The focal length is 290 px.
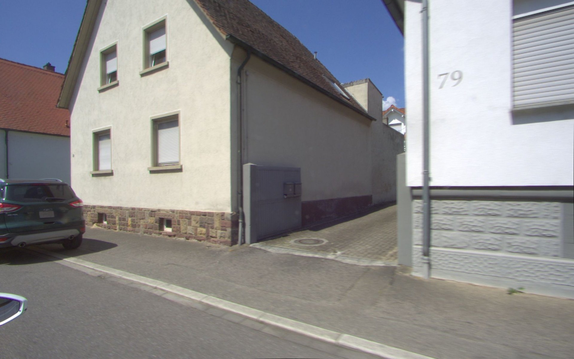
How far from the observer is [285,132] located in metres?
8.80

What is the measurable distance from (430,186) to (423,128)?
870 mm

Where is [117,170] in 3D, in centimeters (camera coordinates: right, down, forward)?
(-565, -48, 974)

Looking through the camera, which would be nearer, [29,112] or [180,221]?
[180,221]

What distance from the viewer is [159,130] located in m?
8.76

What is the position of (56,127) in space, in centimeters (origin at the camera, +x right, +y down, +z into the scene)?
(-1513, -359, 1924)

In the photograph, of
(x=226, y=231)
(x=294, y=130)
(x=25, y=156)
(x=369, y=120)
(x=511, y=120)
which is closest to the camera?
(x=511, y=120)

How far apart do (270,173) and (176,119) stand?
3.11m

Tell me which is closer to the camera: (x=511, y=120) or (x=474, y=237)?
(x=511, y=120)

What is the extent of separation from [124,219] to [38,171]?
45.0 ft

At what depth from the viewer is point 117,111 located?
9767 mm

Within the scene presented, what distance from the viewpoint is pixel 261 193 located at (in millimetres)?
7504

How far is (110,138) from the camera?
10.3 m

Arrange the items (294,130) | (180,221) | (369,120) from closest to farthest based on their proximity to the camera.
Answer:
(180,221), (294,130), (369,120)

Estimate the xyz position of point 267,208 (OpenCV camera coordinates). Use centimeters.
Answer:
(-53, 60, 767)

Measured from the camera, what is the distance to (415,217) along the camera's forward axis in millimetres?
4680

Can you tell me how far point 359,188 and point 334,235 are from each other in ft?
21.0

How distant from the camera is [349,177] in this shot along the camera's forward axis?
42.4 feet

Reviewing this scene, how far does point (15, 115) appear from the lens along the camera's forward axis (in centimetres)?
1791

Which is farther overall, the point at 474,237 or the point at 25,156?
the point at 25,156

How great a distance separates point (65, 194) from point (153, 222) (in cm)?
241

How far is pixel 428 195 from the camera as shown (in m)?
4.40

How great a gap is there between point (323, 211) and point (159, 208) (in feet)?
17.9
